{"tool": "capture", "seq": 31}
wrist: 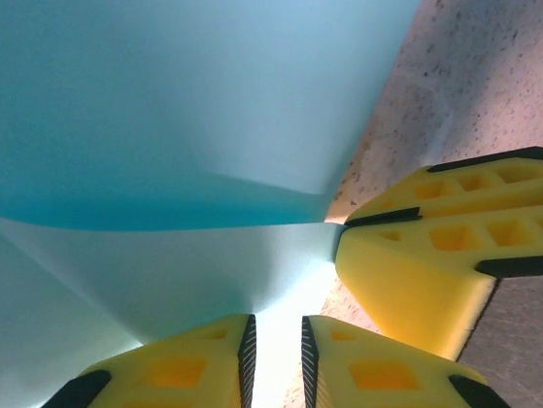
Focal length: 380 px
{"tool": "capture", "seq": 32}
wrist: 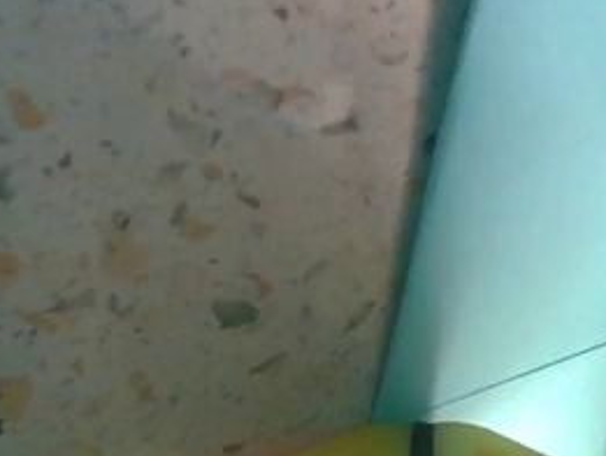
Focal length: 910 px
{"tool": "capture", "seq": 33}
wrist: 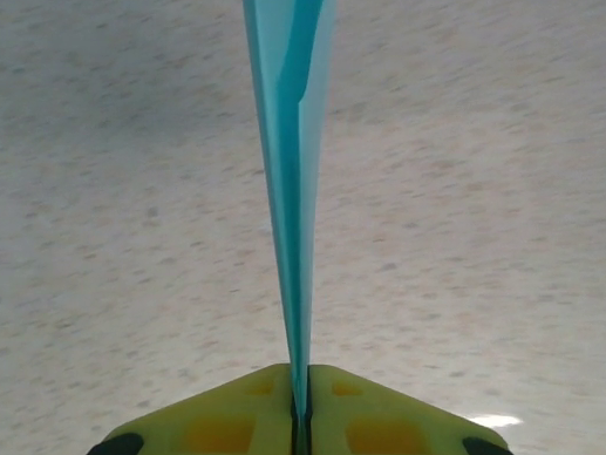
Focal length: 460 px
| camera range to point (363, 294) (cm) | 26.2 |
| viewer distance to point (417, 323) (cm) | 26.5 |
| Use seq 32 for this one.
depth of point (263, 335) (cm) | 7.9 |
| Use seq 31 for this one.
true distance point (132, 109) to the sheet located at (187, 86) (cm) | 1.1 |
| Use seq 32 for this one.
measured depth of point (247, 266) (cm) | 7.4 |
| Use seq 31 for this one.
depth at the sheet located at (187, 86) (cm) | 6.7 |
